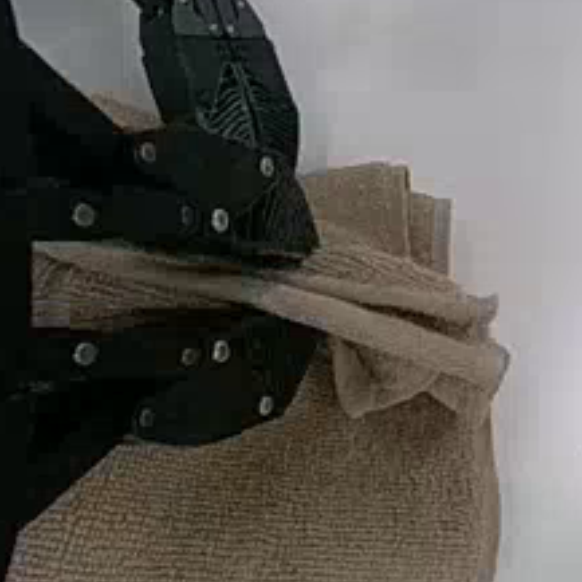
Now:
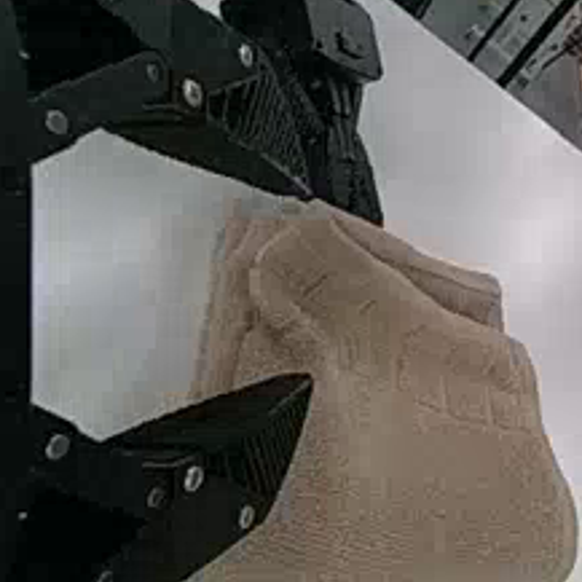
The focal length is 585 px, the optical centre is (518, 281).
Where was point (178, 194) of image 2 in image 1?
hidden
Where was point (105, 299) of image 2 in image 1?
out of view
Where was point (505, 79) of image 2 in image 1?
out of view
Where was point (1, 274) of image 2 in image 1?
on the gripper
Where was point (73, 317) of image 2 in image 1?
out of view
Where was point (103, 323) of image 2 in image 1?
out of view
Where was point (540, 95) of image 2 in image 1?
out of view
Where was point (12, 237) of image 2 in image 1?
on the gripper
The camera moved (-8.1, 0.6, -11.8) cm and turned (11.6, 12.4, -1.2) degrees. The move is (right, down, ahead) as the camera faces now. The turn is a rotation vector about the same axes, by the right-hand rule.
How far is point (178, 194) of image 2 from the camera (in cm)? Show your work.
Match in image 1: hidden, so can't triangulate
Depth ≈ 33.6 cm
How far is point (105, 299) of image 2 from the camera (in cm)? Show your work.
Match in image 1: out of view, so can't triangulate
Depth ≈ 27.1 cm
